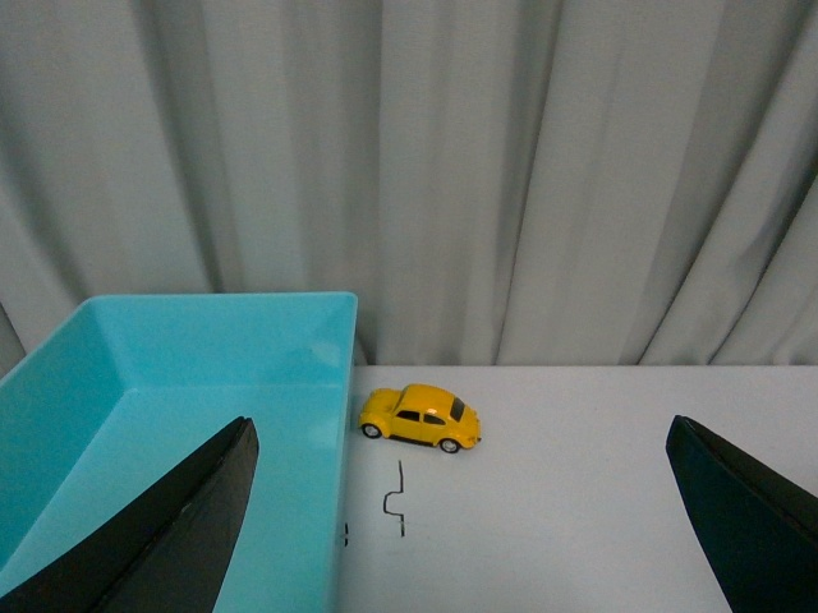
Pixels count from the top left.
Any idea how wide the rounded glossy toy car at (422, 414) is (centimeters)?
4.9 cm or so.

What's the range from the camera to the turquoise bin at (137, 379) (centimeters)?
About 49.1 cm from the camera.

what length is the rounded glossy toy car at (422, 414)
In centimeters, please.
I'd put the rounded glossy toy car at (422, 414) at 10.2 cm.

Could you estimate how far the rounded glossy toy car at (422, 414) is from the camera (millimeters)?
It's about 424 mm away.

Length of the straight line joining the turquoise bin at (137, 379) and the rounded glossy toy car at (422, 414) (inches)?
Approximately 11.1 in.

